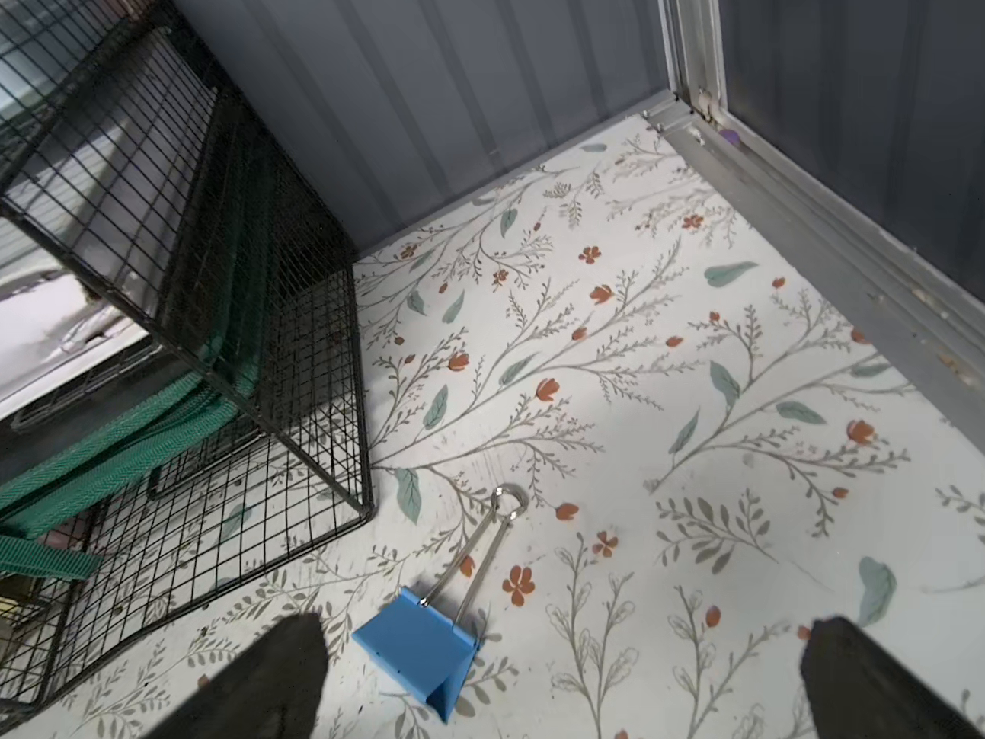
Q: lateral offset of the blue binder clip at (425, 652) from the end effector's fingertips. 6.4 cm to the left
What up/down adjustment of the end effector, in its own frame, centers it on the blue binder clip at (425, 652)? 12.5 cm down
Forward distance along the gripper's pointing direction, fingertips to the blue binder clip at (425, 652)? 8.4 cm
